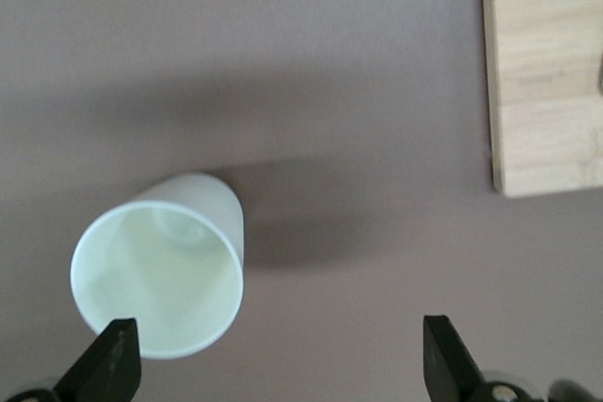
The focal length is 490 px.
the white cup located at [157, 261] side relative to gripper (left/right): Left
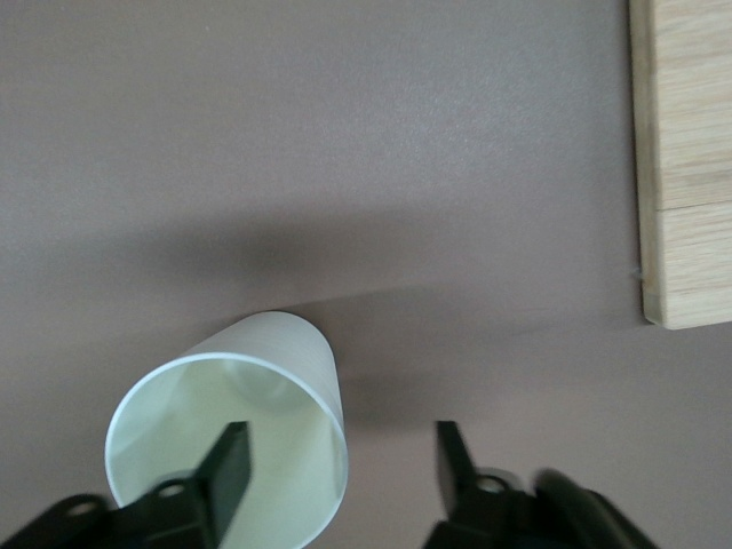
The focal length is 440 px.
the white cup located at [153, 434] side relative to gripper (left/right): Left
